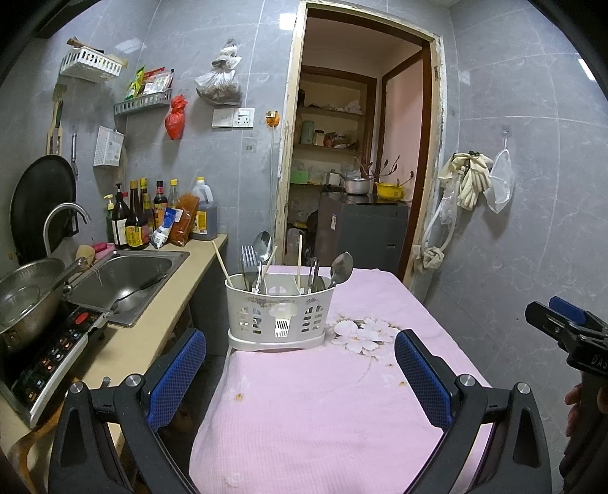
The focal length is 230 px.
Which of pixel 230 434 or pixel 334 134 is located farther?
pixel 334 134

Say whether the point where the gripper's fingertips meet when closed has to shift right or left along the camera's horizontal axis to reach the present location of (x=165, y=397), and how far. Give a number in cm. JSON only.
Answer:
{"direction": "left", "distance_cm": 4.8}

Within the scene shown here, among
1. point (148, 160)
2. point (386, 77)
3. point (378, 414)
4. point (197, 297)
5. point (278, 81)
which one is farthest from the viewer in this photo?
point (386, 77)

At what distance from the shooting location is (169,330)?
415 millimetres

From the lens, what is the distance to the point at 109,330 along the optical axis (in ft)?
1.167

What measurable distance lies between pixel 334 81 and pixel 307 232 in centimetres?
154.7

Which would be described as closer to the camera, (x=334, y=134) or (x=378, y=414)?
(x=378, y=414)

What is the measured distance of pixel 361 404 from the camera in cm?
30.7

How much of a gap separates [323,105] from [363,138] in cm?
51.5

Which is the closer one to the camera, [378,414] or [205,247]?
[378,414]

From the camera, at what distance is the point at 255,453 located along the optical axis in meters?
0.219

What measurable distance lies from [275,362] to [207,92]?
910 mm

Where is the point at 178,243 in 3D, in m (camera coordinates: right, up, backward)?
(-0.468, 0.084, -0.810)

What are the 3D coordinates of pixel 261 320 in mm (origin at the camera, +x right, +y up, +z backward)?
(-64, -92, -373)

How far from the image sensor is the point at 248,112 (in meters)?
0.774

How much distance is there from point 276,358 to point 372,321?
0.247 metres

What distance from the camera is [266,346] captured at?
0.397m

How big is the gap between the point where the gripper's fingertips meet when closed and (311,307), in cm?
26.0

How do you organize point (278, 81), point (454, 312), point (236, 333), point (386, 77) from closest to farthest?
point (236, 333) < point (278, 81) < point (454, 312) < point (386, 77)

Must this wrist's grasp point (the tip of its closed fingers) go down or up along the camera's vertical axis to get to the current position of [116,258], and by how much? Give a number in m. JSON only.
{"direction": "up", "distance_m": 0.060}

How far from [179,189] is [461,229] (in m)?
1.289

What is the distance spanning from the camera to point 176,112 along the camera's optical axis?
68.7 centimetres

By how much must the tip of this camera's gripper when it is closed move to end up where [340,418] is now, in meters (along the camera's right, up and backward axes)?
(0.058, -0.187, -0.153)

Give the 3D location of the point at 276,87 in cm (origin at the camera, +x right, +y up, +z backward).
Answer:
(-9.8, 71.7, -74.6)

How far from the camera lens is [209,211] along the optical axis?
84.5 centimetres

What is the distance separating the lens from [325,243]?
1.650m

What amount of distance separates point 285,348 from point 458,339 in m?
0.915
